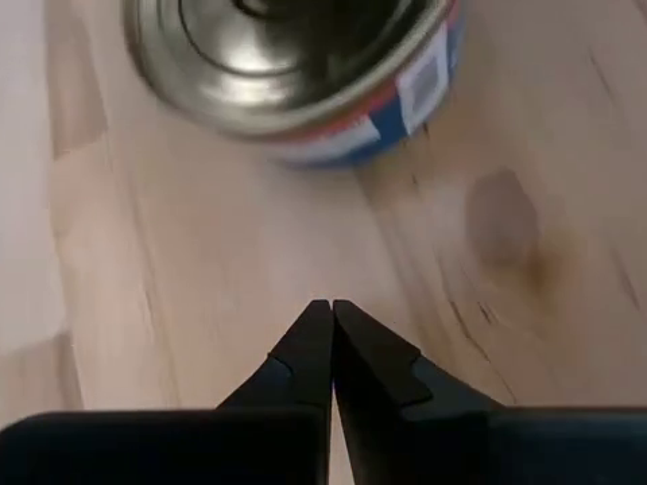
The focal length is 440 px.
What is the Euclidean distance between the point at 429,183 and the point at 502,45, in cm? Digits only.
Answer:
4.2
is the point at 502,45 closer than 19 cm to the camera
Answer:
Yes.
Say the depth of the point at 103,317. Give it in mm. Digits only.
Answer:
156
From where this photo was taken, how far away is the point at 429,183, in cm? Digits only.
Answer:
12.3
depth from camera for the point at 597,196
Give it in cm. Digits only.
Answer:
11.0
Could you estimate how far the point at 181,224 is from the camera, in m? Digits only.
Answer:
0.150
